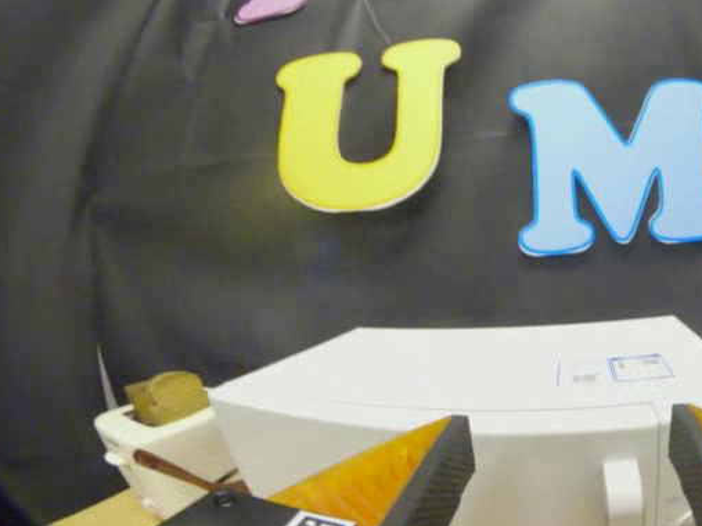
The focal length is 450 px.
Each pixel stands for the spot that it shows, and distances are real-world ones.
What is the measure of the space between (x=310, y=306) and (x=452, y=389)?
0.456 meters

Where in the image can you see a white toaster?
[162,443]

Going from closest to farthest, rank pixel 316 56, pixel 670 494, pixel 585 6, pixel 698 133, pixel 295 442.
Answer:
1. pixel 670 494
2. pixel 295 442
3. pixel 698 133
4. pixel 585 6
5. pixel 316 56

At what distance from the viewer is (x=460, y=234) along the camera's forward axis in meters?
0.674

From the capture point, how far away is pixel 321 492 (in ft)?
0.352

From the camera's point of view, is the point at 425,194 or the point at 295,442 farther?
the point at 425,194

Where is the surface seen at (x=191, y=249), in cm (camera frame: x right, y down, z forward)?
(-32.0, -1.9, 83.2)

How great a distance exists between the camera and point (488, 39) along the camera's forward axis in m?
0.668

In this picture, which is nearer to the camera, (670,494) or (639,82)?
(670,494)

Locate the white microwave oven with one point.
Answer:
[507,402]

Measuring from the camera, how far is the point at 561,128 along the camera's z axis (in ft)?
2.009

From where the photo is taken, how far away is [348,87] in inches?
29.82

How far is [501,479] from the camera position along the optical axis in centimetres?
24.6

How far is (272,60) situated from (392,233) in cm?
47.5

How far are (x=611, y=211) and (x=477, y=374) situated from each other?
41.2 cm

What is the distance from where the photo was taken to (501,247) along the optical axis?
0.647 m

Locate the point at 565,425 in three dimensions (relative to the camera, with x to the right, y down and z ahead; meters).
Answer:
(0.118, 0.116, 0.230)

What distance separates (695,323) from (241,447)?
640 millimetres

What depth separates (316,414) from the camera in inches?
11.90
